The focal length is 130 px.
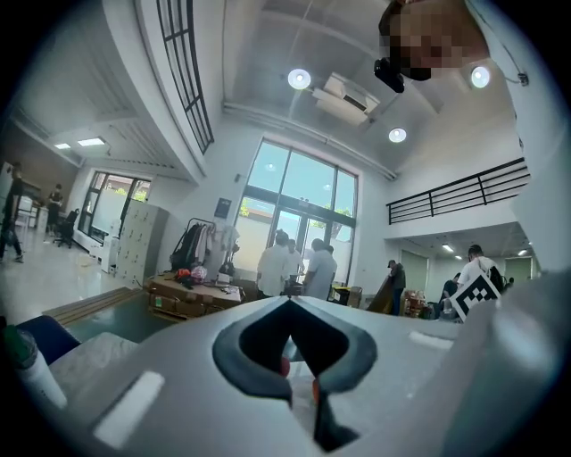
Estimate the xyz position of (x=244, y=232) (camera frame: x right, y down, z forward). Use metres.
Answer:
(-1.019, 0.042, 3.112)

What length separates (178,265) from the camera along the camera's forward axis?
6.604 feet

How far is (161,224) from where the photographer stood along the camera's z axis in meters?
2.208

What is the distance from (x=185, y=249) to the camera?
2.087 m

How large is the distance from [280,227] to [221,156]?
2298 mm

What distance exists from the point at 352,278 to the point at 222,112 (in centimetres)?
583.6

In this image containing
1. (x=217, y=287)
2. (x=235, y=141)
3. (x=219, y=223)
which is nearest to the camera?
(x=217, y=287)

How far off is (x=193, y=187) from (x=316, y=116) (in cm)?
404.2

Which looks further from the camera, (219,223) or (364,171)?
(364,171)

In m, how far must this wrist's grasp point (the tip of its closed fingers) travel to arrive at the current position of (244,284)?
2.975

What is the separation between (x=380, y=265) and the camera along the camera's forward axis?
363.2 centimetres

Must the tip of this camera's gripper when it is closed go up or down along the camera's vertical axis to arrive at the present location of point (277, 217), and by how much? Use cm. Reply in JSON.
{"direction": "up", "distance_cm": 38.7}

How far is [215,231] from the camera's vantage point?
243.4 centimetres

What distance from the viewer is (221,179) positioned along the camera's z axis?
2823 millimetres

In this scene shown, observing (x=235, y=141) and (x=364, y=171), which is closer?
(x=235, y=141)

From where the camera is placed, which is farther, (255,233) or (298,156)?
(298,156)

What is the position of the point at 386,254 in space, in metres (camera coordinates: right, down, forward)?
(3.215, 0.778, 3.752)

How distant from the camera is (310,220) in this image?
3.575 meters

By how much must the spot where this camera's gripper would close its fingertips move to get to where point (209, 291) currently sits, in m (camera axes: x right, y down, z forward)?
(-1.062, 0.770, 1.484)

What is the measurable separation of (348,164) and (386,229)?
2422mm

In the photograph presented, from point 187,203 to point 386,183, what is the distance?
20.312 ft

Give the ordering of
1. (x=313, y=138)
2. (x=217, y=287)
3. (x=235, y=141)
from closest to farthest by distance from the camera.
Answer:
(x=217, y=287), (x=235, y=141), (x=313, y=138)

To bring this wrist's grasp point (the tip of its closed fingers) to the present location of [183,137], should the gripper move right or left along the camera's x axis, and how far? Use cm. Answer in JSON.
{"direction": "left", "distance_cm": 158.7}

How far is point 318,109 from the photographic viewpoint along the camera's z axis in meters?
3.139

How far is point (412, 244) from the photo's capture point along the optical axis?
4.226 metres

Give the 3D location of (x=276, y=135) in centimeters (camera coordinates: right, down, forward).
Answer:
(-30.7, -268.8, 332.5)

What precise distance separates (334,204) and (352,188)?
1.065 metres
